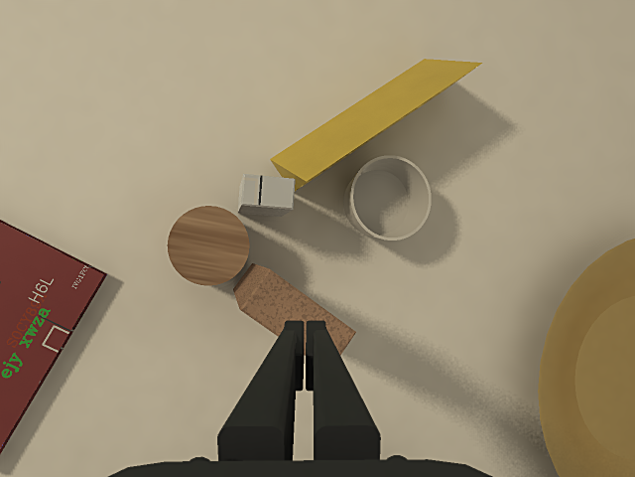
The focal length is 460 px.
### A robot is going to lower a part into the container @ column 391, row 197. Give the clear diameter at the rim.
49 mm.

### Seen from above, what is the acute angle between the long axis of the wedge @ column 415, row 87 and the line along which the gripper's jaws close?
35 degrees.

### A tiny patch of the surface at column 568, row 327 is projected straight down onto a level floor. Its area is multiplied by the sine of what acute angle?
62 degrees.

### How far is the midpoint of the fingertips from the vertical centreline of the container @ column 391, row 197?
97 mm.

